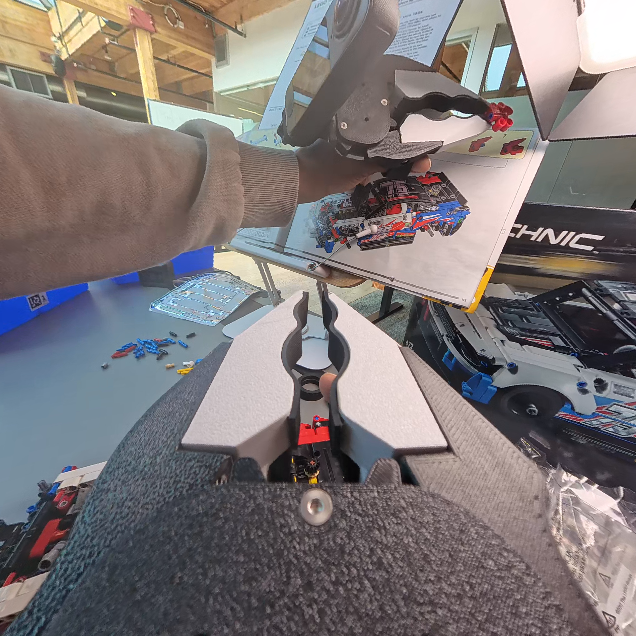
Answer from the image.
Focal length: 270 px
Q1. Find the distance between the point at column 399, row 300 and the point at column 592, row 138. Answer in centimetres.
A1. 231.7 cm

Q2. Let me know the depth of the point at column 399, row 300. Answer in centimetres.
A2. 249.2 cm

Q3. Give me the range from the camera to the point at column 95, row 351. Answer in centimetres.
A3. 43.0 cm

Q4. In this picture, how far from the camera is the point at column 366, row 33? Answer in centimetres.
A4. 15.2 cm

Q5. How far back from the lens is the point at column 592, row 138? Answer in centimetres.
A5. 23.4 cm

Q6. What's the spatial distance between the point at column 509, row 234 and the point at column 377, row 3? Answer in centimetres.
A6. 23.5 cm

